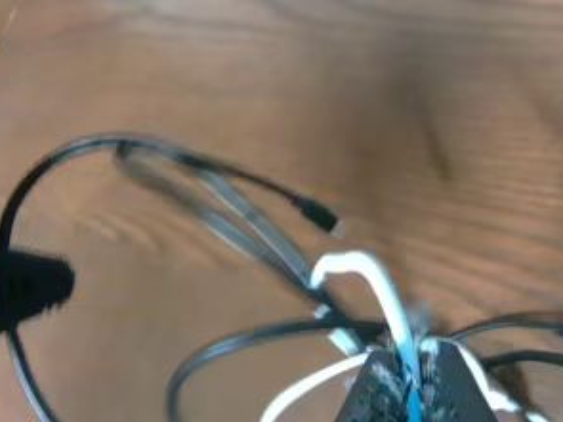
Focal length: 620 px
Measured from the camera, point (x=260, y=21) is 56.8cm away.
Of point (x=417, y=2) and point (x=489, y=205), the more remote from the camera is point (x=417, y=2).
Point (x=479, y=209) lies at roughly 35.9cm from the camera.
